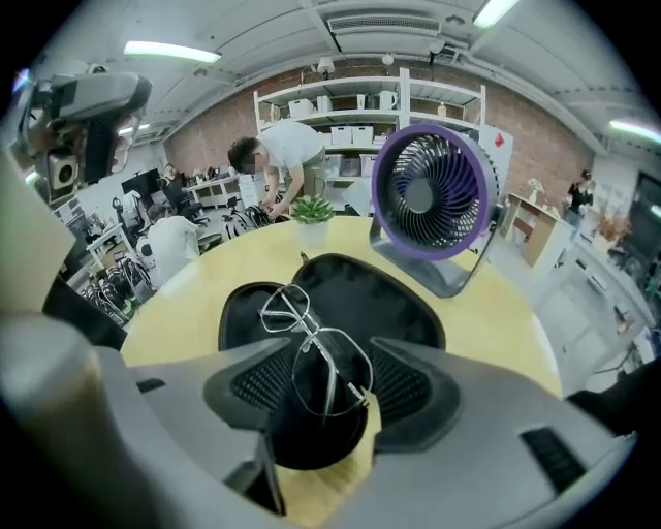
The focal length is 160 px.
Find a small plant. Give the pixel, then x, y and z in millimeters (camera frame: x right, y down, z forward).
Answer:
[312, 212], at (-28, -76, 235)

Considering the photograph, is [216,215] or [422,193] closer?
[422,193]

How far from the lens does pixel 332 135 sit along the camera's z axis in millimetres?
1636

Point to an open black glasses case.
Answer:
(382, 301)

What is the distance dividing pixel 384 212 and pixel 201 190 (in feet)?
16.79

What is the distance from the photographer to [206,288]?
200 mm

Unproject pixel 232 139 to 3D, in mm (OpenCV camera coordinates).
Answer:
(-2038, -2529, 2439)

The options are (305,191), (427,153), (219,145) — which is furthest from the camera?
(219,145)

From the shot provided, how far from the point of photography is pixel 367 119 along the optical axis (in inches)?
65.79

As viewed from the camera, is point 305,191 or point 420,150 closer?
point 420,150

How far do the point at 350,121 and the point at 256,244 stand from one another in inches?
100.18

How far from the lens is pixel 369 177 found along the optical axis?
181.7 cm

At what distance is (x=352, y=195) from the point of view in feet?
4.35

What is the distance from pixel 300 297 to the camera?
152 millimetres

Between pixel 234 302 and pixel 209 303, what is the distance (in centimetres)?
8.8

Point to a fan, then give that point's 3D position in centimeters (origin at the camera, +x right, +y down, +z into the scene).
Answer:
[429, 197], at (10.4, -6.7, 14.2)

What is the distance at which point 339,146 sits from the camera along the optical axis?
1.70m

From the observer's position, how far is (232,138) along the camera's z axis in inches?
95.53

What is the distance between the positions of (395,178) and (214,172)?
4360 mm

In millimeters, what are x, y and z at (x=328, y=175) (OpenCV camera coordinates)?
(-22, -1159, 1942)
